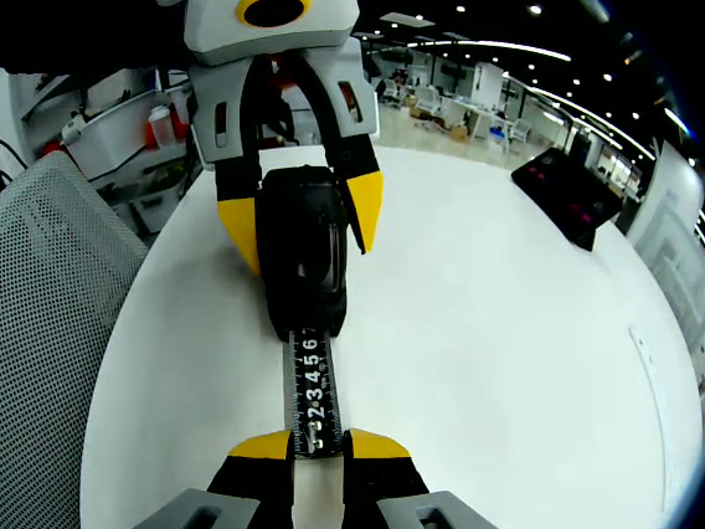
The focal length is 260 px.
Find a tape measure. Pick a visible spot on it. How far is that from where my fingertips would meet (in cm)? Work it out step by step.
Where the fingertips would meet: at (327, 420), depth ≈ 12.5 cm
Tape measure: at (314, 401), depth ≈ 12.5 cm
Ahead = object depth - fingertip depth = 12.5 - 12.5 = 0.0 cm
Right of the fingertips ≈ -0.7 cm
Down from the fingertips ≈ -1.1 cm
Total distance = √(ahead² + right² + down²) = √(0.0² + (-0.7)² + (-1.1)²) = 1.3 cm
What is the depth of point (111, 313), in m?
0.188
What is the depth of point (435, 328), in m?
0.167
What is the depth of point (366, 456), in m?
0.080
